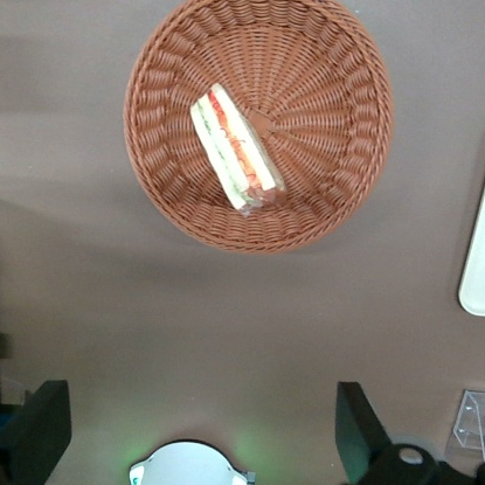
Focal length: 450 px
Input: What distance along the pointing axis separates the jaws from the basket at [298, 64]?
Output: approx. 15.1 in
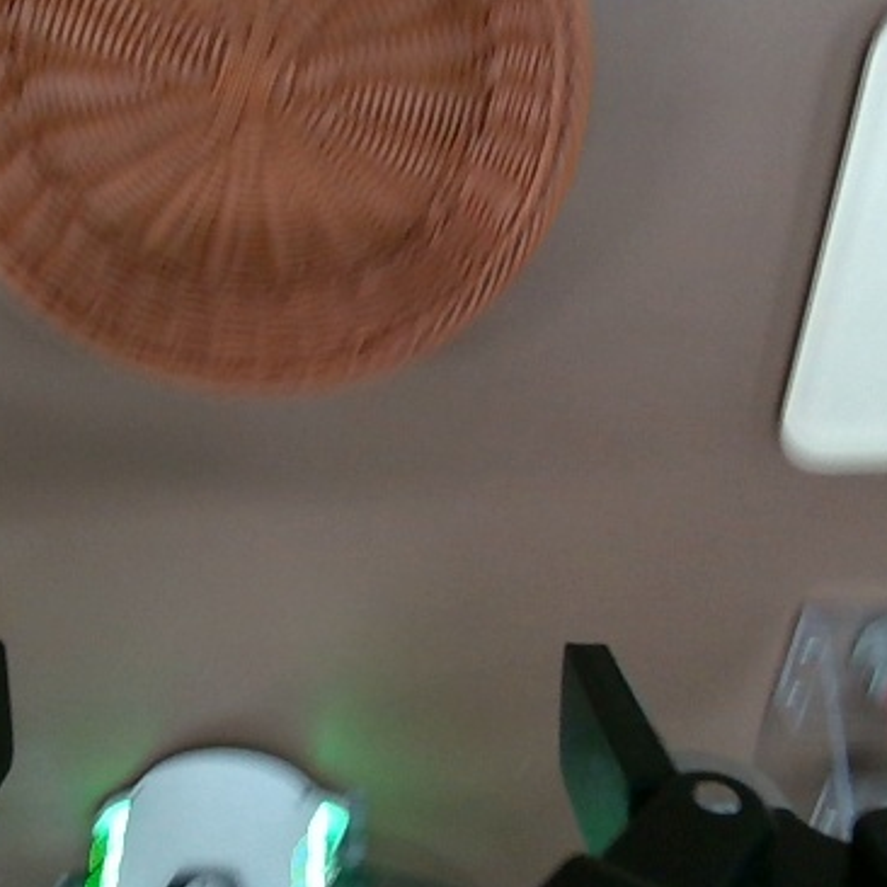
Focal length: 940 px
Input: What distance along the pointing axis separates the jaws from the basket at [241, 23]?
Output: approx. 11.4 in
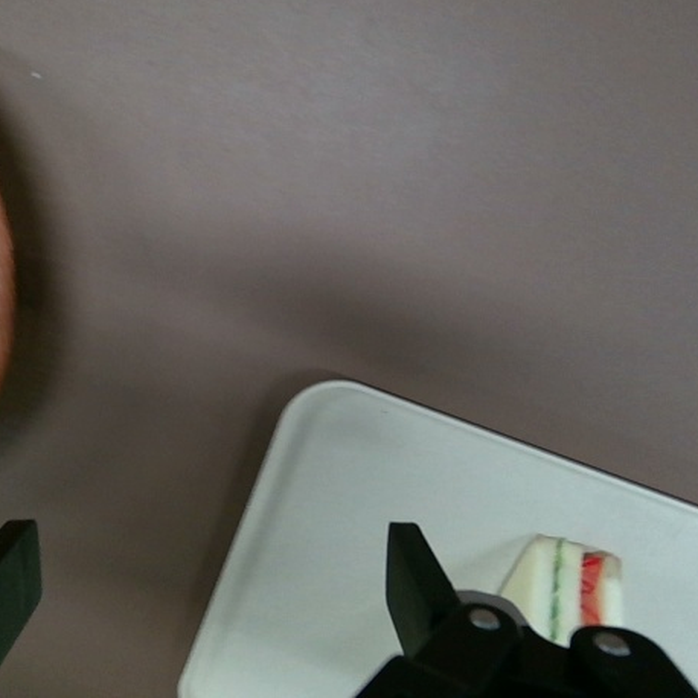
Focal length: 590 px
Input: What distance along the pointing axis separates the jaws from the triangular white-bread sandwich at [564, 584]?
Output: approx. 5.5 in
